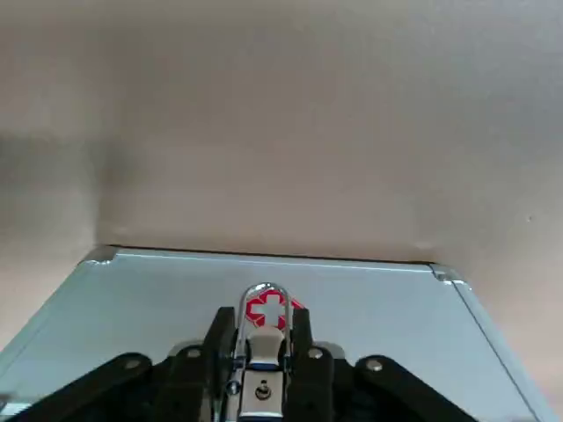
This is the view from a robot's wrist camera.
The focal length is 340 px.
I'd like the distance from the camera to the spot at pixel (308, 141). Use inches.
7.6 in.
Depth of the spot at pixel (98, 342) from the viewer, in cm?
15.9 cm.
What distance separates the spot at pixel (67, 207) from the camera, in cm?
21.7 cm.
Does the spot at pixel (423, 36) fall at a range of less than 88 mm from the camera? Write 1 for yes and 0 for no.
0
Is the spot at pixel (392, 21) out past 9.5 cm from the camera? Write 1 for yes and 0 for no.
1
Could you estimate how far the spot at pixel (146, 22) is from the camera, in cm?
16.4 cm.
